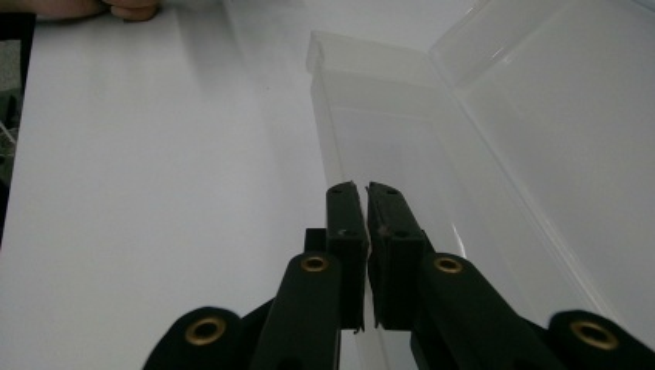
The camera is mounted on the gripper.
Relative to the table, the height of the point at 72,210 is 0 inches.
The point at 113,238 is 0 inches above the table.
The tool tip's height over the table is 3 inches.
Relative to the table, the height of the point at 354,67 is 2 inches.
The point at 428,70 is 2 inches above the table.
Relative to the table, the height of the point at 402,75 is 2 inches.
